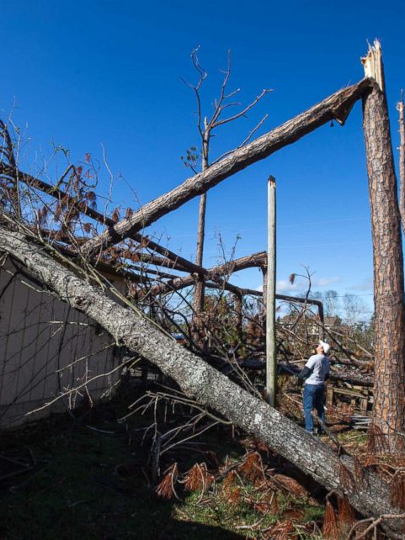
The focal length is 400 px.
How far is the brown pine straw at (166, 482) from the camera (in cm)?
344.0
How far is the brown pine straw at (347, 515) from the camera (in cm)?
287.7
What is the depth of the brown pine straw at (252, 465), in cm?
349.4
